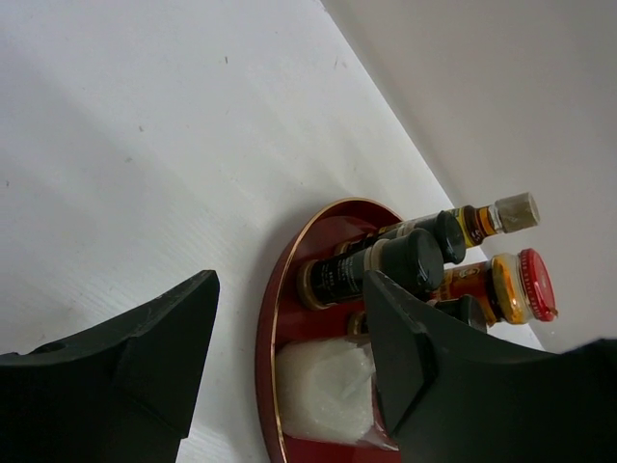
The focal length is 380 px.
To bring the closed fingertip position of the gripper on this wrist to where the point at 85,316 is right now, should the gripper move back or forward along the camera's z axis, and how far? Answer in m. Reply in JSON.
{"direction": "forward", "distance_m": 0.036}

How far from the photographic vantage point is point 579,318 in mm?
740

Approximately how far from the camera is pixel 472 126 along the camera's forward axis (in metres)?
0.534

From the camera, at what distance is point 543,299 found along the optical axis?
314 millimetres

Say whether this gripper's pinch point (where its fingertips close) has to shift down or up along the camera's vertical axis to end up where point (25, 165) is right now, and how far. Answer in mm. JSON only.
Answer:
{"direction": "up", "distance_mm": 52}

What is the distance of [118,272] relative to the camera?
20.2 cm

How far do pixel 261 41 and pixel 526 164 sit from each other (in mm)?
424

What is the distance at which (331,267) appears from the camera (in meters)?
0.278

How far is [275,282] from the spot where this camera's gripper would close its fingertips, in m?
0.116

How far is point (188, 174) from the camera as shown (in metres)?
0.252

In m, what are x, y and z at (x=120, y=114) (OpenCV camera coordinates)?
(-0.110, -0.074, 0.226)

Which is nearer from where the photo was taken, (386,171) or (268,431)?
(268,431)

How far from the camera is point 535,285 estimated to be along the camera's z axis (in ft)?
1.032

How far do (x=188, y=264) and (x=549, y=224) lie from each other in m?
0.604

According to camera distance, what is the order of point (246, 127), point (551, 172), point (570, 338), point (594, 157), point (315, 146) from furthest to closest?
point (570, 338) > point (551, 172) > point (594, 157) > point (315, 146) > point (246, 127)

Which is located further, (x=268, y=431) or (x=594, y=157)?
(x=594, y=157)

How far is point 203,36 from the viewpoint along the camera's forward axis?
29.5 cm

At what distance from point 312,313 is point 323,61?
0.949ft

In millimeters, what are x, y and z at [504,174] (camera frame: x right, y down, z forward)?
(311, -96, 570)

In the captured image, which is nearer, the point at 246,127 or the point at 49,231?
the point at 49,231

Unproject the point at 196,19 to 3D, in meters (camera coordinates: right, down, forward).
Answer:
(-0.083, -0.171, 0.293)

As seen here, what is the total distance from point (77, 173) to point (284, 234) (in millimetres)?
154

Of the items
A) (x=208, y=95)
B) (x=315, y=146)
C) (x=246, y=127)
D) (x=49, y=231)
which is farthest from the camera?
(x=315, y=146)

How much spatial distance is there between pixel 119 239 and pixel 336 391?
0.154 m

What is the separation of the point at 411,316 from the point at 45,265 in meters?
0.172

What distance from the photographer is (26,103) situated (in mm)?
190

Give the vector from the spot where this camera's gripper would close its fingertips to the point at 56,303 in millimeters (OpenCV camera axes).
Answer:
(-112, 15, 28)
